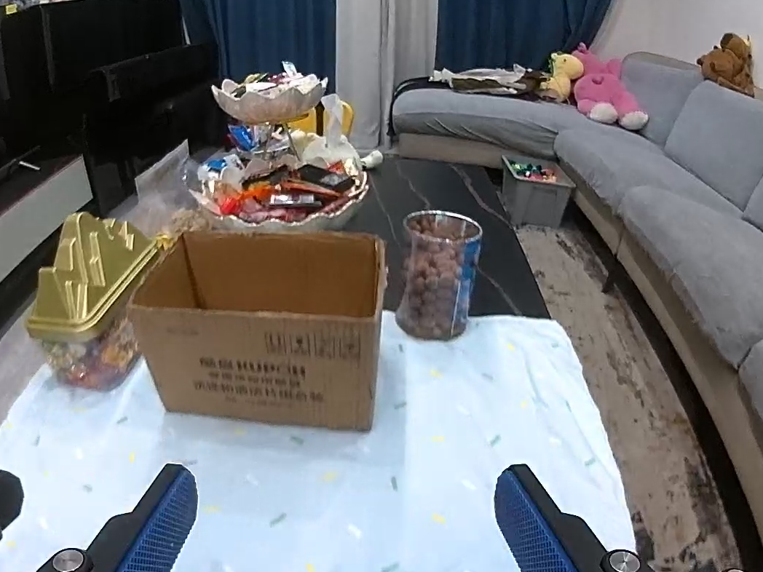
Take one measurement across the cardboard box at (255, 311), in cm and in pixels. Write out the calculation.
Real size ≈ 20.2 cm
Edge pixels: (246, 419), (262, 234)
Apparent size = sqrt((262 - 246)^2 + (419 - 234)^2) = 186 px
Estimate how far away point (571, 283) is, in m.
1.396
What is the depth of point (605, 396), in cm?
100.3
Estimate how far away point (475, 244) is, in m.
0.495
